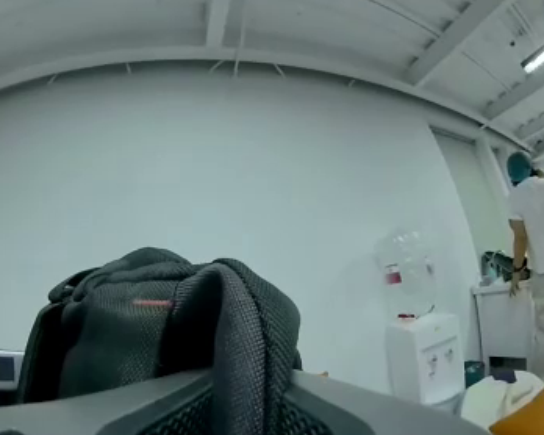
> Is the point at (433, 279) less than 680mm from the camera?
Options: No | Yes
No
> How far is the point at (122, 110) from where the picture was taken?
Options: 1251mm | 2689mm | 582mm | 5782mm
1251mm
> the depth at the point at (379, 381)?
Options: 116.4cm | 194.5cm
116.4cm
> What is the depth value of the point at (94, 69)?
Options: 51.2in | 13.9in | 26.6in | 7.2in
51.2in
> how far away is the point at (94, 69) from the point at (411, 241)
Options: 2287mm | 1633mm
2287mm
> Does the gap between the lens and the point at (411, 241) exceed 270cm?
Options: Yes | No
No
